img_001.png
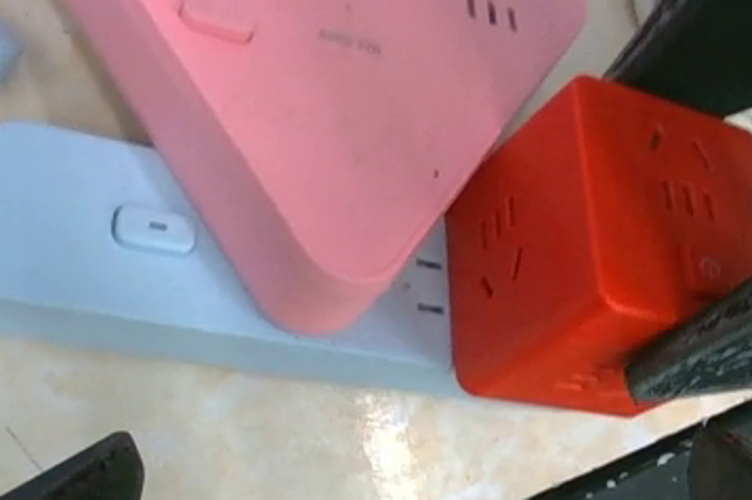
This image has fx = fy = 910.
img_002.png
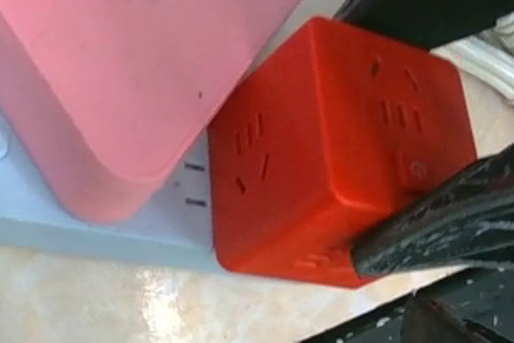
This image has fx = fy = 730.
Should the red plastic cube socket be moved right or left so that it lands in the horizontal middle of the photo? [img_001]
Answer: left
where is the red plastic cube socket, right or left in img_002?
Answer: right
